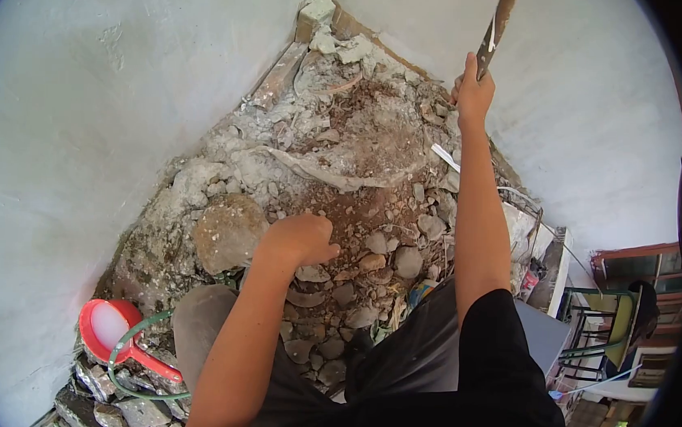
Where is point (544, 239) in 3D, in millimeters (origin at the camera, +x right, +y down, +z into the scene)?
(862, 108, 784)

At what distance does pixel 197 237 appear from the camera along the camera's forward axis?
0.482 metres

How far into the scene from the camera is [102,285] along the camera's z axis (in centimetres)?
39.1

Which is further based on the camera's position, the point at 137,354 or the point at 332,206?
the point at 332,206

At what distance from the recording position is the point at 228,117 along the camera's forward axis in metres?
0.623

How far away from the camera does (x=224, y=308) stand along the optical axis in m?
0.269

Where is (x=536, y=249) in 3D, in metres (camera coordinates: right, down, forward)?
(0.824, 0.149, 0.799)

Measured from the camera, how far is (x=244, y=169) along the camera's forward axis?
1.903 ft

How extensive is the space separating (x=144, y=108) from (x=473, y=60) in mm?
552

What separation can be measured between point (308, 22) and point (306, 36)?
0.065m

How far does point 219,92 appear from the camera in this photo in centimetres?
49.8

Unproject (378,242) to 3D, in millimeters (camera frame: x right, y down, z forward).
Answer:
(103, 80, 679)

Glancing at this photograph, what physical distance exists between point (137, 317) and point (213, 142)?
0.493 meters

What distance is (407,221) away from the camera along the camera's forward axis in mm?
684

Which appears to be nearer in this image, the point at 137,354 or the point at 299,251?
the point at 299,251

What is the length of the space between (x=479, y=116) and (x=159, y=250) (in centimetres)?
72.5

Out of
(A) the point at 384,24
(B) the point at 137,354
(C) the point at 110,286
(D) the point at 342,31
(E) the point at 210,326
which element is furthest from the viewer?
(D) the point at 342,31

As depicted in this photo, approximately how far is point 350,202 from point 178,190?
44.3 centimetres

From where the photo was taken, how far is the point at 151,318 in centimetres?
35.7

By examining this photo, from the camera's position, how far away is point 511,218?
0.735 meters

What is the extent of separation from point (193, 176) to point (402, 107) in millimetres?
594

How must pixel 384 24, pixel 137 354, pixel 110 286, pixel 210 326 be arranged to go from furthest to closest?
1. pixel 384 24
2. pixel 110 286
3. pixel 137 354
4. pixel 210 326

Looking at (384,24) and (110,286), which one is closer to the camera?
(110,286)
